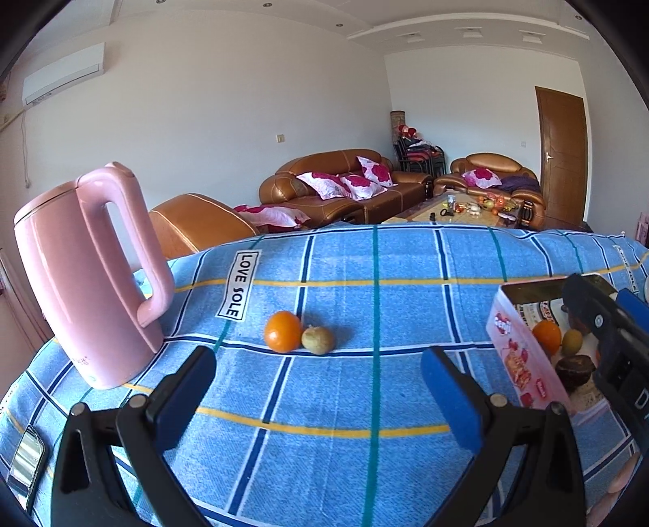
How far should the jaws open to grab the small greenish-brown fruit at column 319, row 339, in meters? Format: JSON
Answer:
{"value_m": 0.030}
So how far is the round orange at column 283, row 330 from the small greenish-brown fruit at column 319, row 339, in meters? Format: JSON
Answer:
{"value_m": 0.033}
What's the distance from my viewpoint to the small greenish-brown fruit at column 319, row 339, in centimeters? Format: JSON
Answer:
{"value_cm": 21.2}
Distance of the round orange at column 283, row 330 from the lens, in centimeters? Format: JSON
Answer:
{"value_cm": 21.7}
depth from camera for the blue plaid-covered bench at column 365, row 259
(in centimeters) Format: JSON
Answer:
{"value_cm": 27.7}
